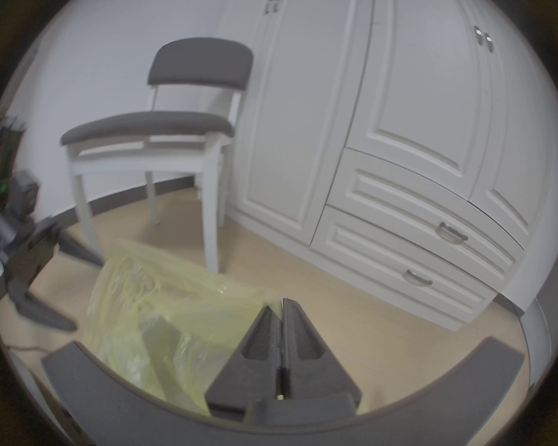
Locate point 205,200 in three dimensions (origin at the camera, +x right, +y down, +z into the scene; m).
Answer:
(-0.135, -0.042, 0.256)

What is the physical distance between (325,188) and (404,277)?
0.401m

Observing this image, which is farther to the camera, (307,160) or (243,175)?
(243,175)

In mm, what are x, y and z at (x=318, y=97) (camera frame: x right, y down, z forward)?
(119, -381, 367)

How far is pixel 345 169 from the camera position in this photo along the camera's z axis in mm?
404

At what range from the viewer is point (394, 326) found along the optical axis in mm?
375

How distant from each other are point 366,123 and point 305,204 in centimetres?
31.7

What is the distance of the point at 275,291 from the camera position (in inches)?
18.13

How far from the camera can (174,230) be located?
1.988ft

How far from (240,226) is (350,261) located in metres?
0.524

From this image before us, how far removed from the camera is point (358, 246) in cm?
46.1

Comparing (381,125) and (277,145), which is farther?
(277,145)

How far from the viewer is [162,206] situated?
0.752m

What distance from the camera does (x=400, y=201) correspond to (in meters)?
0.346

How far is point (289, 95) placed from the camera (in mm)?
408

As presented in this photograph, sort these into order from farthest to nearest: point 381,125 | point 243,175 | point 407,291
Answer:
point 243,175
point 407,291
point 381,125

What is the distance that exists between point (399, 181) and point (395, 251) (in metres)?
0.212

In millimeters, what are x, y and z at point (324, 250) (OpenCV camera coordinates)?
(167, 97, 535)

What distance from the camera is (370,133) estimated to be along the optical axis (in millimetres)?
335

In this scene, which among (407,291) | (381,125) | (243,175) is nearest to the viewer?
(381,125)

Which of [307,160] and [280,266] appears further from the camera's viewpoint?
[280,266]

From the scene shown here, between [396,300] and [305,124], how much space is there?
27.59 inches

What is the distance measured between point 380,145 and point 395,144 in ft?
0.131
